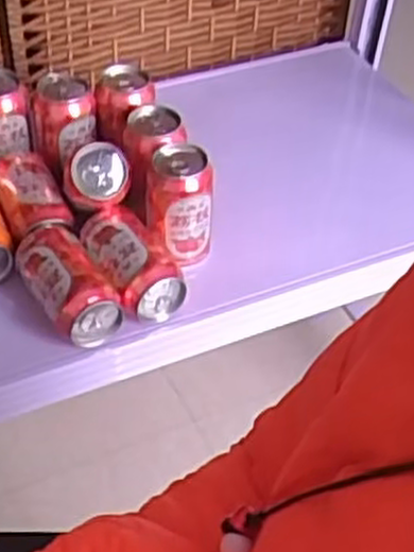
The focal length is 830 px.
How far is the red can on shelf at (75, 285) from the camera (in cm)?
77.5
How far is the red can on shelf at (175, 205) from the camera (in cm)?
81.3
